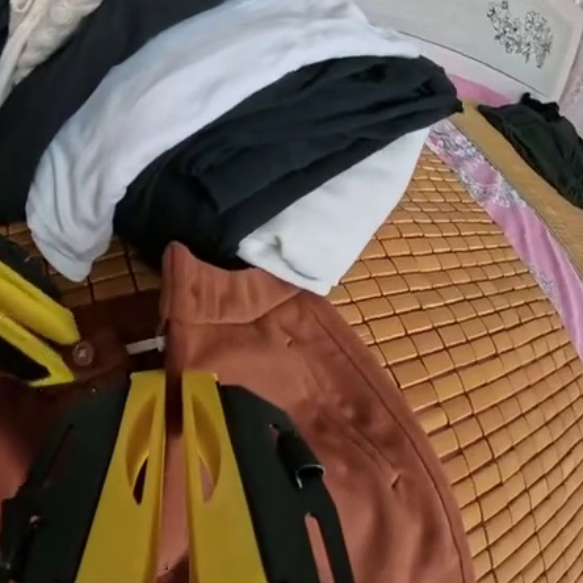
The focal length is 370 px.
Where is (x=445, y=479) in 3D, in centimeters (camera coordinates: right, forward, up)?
(11.8, 23.6, -12.3)

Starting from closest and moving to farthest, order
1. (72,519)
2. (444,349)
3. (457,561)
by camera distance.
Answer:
(72,519), (457,561), (444,349)

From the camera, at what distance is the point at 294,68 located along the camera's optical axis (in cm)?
17.4

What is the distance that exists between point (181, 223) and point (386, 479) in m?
0.208

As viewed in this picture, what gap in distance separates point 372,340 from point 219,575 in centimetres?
24.9

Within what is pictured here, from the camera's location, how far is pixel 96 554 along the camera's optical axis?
0.049 m

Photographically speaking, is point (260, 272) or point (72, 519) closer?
point (72, 519)

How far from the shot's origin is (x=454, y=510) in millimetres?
228

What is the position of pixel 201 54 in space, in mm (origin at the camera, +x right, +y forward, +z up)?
(-33, 154, 111)

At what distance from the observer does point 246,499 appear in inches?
2.77

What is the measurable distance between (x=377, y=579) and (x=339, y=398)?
0.120 meters

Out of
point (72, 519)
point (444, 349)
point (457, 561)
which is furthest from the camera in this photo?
point (444, 349)

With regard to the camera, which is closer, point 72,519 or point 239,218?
point 72,519

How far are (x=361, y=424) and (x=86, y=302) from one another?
0.203m

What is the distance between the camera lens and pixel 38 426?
0.500ft

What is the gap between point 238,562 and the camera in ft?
0.184

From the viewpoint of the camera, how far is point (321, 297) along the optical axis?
0.278m

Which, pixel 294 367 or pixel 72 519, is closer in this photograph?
pixel 72 519

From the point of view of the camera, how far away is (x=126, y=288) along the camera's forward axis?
0.237 metres

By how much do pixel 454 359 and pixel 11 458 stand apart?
1.113 ft

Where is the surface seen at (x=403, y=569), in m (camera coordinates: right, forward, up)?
(0.086, 0.195, -0.167)

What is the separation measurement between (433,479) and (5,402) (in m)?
0.279

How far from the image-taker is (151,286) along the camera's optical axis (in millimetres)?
245
